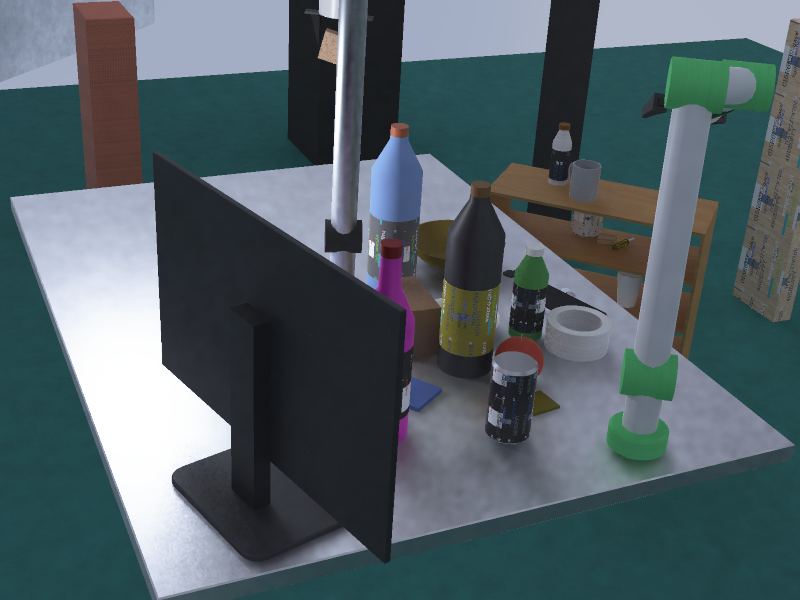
the bottle @ [471, 287] observed depth: 1.75m
camera proximity point [543, 396] vs point [268, 438]: point [268, 438]
real distance the monitor @ [277, 374] to the bottle @ [471, 287]: 0.45m
spatial distance point [268, 438] to point [776, 259]: 2.95m
point [543, 396] / point [289, 442] distance: 0.51m
dist point [623, 109] to point [54, 520]: 4.16m
